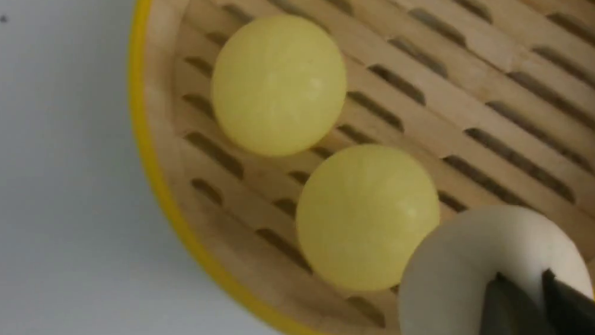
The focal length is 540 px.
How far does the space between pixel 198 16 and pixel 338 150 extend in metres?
0.090

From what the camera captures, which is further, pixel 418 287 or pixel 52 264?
pixel 52 264

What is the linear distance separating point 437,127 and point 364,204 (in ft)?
0.189

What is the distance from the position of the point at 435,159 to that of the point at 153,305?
15.5cm

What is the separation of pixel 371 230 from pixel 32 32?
225 mm

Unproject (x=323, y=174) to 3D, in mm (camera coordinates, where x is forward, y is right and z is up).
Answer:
(207, 10, -3)

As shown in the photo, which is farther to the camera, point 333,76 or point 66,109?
point 66,109

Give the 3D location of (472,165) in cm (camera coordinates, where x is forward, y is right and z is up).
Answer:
(22.3, 7.3, 0.1)

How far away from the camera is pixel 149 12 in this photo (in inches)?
8.75

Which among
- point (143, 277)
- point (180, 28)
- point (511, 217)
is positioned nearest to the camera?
point (511, 217)

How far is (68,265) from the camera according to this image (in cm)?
28.0

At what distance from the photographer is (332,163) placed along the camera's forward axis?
0.681ft

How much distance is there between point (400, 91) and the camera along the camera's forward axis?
0.773 feet

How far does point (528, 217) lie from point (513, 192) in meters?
0.108

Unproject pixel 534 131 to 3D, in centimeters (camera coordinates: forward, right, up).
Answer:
(22.1, 9.8, 1.5)

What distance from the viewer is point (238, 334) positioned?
0.851ft

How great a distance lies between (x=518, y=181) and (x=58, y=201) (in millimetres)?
226

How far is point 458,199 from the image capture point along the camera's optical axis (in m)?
0.221

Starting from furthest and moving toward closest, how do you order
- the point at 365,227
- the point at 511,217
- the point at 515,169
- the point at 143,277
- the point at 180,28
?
1. the point at 143,277
2. the point at 180,28
3. the point at 515,169
4. the point at 365,227
5. the point at 511,217

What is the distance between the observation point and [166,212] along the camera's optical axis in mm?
208

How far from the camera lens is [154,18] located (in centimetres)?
22.7

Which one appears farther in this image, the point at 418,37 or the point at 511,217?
the point at 418,37

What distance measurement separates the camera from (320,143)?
9.22 inches
